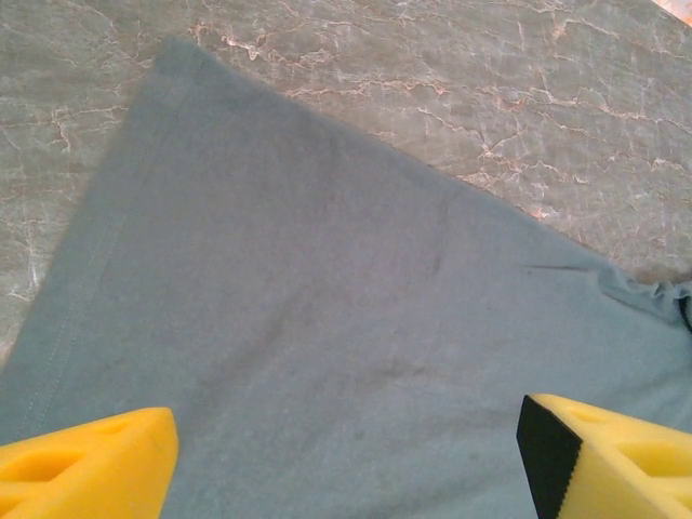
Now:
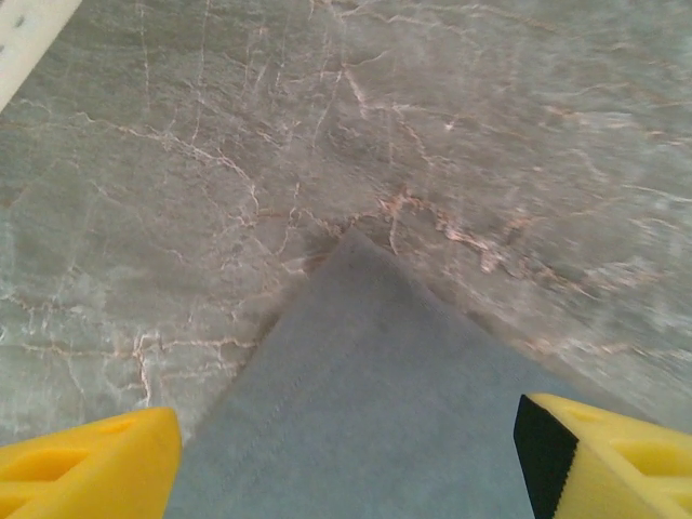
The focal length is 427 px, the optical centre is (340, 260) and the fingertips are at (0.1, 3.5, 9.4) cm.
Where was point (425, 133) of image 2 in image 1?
out of view
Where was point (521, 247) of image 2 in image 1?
[266, 47]
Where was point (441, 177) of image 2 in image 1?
[217, 15]
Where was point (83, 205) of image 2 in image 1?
out of view
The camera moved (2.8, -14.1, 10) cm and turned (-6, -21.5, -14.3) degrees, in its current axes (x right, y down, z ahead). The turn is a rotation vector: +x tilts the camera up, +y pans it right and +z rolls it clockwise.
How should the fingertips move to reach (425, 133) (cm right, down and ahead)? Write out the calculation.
In image 1: out of view, so can't triangulate
Depth by eye ≈ 12.5 cm
Right of the camera = (x - centre x) × depth / focal length = (425 - 340) × 12.5 / 427 = 2.5 cm
Down from the camera = (y - centre y) × depth / focal length = (133 - 260) × 12.5 / 427 = -3.7 cm
Offset = (right, down, depth) - fingertips = (2.5, -3.7, 12.5) - (0.1, 3.5, 9.4) = (2.4, -7.2, 3.1) cm
If I closed now, would that point be between the fingertips? no
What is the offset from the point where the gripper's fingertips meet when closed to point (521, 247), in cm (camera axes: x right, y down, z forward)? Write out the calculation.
In image 1: (266, 47)
Lens distortion: small
With the camera's turn undone = (266, 47) rotated by (6, 21.5, 14.3) degrees = (494, -12)
Disparity in y = -12 - 247 = -259 px
Pixels from centre = -12 - 260 = -272 px
Depth = (focal length × move down - pixels from centre × move ahead) / disparity = (427 × (-14.1) - (-272) × 10) / (-259) = (-6020.7 - (-2720)) / (-259) = -3300.7 / (-259) = 12.7 cm
Right of the camera = (x - centre x) × depth / focal length = (521 - 340) × 12.7 / 427 = 5.4 cm
Down from the camera = (y - centre y) × depth / focal length = (247 - 260) × 12.7 / 427 = -0.4 cm
Offset = (right, down, depth) - fingertips = (5.4, -0.4, 12.7) - (0.1, 3.5, 9.4) = (5.3, -3.9, 3.3) cm
If I closed now, would that point be between the fingertips? no
